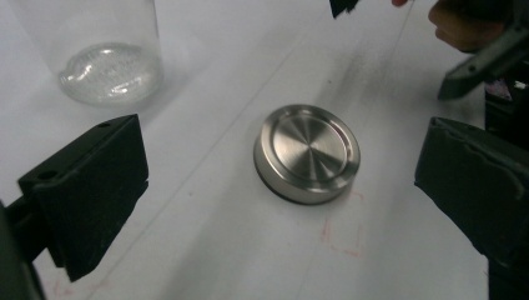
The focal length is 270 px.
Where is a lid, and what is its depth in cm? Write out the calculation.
Pixel: (308, 153)
Edge pixels: (260, 131), (352, 178)
Span in the image = sqrt((352 - 260)^2 + (178 - 131)^2) = 103 px
Physical span: about 6.8 cm
Depth = focal length * physical span / span in the image = 270 * 6.8 / 103 = 17.8 cm
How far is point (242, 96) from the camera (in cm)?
22.4
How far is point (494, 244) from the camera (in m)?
0.061
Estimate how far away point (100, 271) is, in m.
0.137
